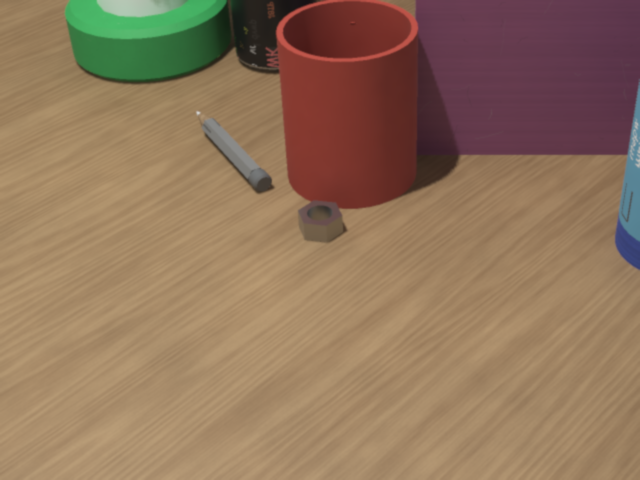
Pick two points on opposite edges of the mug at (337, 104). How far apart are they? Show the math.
Actual size ≈ 6.5 cm
Opposite edges: (282, 104), (416, 104)
Apparent size = 416 − 282 = 134 px
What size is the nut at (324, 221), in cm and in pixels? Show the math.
Actual size ≈ 2.1 cm
Opposite edges: (298, 221), (342, 221)
Apparent size = 342 − 298 = 44 px
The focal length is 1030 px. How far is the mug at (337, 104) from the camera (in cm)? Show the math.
Distance from the camera = focal length × actual size / apparent size = 1030 × 6.5 / 134 = 50.0 cm
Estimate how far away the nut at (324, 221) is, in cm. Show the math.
Distance from the camera = focal length × actual size / apparent size = 1030 × 2.1 / 44 = 49.2 cm
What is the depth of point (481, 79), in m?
0.520
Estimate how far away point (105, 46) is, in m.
0.615
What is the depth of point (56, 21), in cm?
70.4
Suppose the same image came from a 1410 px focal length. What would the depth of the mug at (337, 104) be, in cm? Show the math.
Distance from the camera = focal length × actual size / apparent size = 1410 × 6.5 / 134 = 68.4 cm
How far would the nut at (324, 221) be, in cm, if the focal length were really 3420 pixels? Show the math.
Distance from the camera = focal length × actual size / apparent size = 3420 × 2.1 / 44 = 163.2 cm
